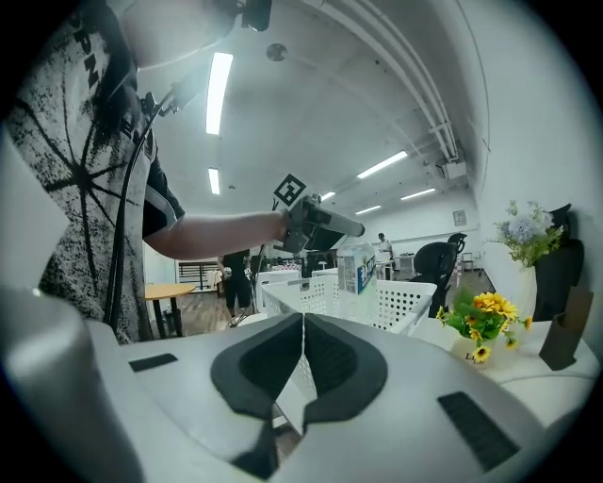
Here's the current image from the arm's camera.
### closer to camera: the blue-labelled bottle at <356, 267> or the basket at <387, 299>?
the blue-labelled bottle

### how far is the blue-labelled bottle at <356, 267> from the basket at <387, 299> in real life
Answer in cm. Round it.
19 cm

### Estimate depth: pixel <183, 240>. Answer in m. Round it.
0.23 m

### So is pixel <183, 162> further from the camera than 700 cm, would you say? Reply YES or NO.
NO

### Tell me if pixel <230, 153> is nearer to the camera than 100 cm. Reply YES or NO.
NO

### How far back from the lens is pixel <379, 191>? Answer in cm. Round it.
522 cm

